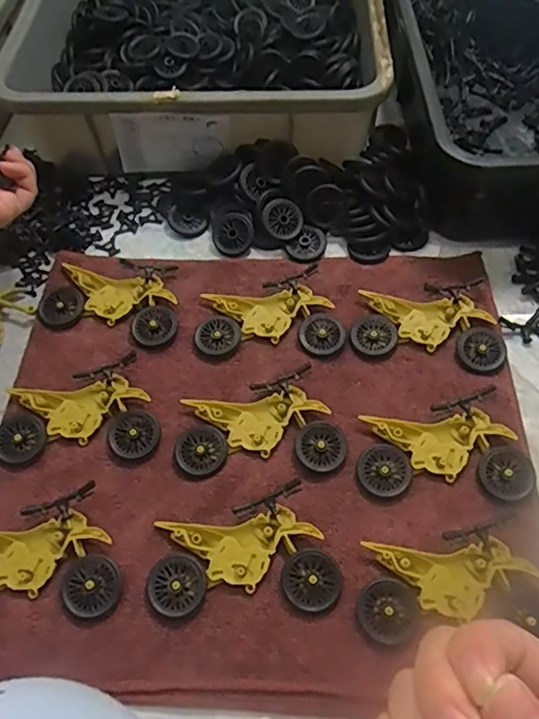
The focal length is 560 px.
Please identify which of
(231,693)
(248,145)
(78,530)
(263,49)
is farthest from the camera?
(263,49)

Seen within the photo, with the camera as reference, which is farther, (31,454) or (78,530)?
(31,454)

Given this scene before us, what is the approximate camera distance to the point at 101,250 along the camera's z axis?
1.739ft

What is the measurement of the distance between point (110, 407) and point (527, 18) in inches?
22.96

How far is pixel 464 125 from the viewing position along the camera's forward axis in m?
0.593

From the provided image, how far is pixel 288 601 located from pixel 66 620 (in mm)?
140

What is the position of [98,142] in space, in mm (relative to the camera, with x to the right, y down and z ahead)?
(-162, -205, 533)

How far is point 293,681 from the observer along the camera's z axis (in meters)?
0.336

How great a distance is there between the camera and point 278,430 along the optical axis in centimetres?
41.5

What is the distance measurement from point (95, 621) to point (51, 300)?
0.866ft

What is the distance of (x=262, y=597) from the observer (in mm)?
360

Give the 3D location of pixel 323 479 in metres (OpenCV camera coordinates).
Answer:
(0.038, 0.085, 0.400)

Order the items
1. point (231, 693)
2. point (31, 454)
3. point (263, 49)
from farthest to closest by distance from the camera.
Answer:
point (263, 49) → point (31, 454) → point (231, 693)

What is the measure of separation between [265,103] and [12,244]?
0.267 m

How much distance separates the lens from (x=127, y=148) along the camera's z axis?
1.762 feet

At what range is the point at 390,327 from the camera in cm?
45.8

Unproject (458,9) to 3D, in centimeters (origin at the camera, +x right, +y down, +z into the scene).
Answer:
(21.1, -38.9, 62.8)

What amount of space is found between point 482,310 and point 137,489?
11.98 inches

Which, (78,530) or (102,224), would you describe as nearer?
(78,530)

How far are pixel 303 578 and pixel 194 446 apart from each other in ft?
0.393

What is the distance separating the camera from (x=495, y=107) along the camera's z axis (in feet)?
2.023

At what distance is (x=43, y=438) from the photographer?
41.9 cm

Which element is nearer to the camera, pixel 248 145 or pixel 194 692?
pixel 194 692
